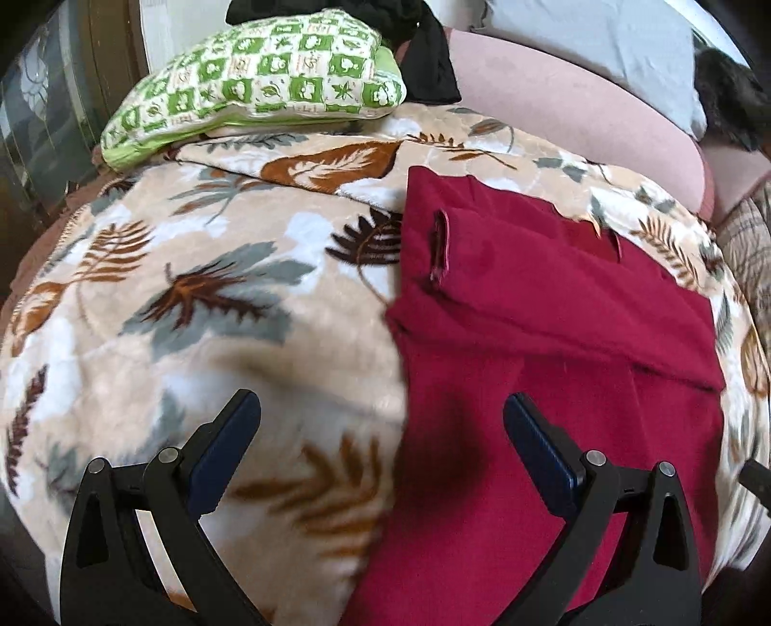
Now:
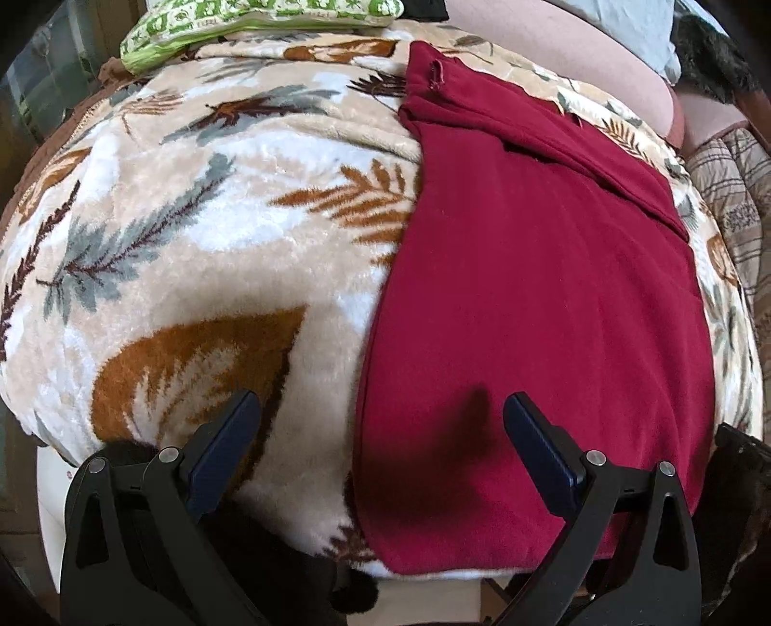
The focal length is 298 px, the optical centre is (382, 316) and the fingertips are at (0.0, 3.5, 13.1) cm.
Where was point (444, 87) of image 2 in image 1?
[448, 279]
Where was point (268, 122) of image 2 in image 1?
[217, 348]
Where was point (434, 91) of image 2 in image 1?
[435, 286]
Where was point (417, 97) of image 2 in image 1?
[412, 288]
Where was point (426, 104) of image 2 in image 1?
[422, 308]
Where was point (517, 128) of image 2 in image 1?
[544, 337]
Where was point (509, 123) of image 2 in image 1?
[534, 328]
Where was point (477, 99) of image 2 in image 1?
[492, 283]
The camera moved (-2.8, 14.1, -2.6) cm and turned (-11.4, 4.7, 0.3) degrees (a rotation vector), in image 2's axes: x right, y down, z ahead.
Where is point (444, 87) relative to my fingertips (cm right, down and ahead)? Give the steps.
Match in image 1: (448, 279)
Lens distortion: too large to triangulate
Estimated depth ~ 20.2 cm
Right of the camera ~ 5.5 cm
Down from the camera ~ -20.3 cm
From the fingertips = (right, down, depth) - fingertips = (5.5, -20.3, 20.2) - (0.0, 3.5, 13.1) = (5.5, -23.8, 7.1) cm
Between the fingers? no
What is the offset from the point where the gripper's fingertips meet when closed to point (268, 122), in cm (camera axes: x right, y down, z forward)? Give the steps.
Match in image 1: (217, 348)
Lens distortion: too large to triangulate
Estimated depth ~ 18.6 cm
Right of the camera ~ -8.9 cm
Down from the camera ~ -15.3 cm
From the fingertips = (right, down, depth) - fingertips = (-8.9, -15.3, 18.6) - (0.0, 3.5, 13.1) = (-8.9, -18.8, 5.5) cm
Between the fingers? no
